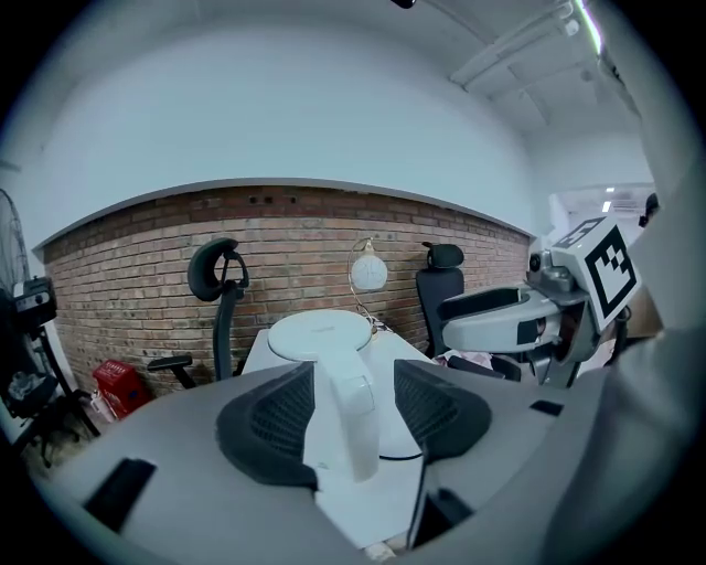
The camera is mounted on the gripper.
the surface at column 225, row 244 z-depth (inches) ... 15.1
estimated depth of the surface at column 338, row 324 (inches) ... 8.3
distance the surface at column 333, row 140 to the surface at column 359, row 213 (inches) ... 14.9
